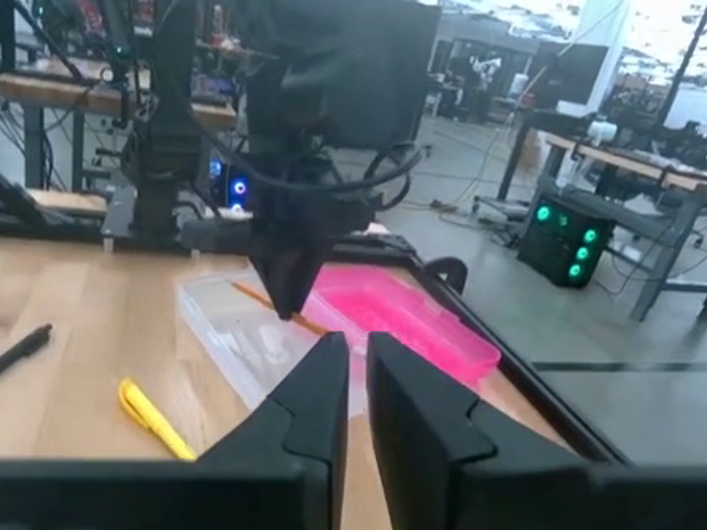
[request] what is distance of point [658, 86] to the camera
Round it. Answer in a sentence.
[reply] The camera is separated from point [658, 86] by 3.8 metres.
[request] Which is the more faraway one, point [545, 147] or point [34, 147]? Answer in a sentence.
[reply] Comparing point [545, 147] with point [34, 147], the object at greater depth is point [545, 147].
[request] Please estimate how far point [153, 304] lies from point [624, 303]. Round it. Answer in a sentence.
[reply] The distance from point [153, 304] to point [624, 303] is 3.5 metres.
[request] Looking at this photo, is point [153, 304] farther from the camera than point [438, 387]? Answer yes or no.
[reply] Yes
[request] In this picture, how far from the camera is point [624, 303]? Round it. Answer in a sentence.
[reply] Point [624, 303] sits 3.4 metres from the camera.
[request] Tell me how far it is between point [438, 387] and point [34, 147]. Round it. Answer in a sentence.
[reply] A straight line from point [438, 387] to point [34, 147] would be 2.0 metres long.
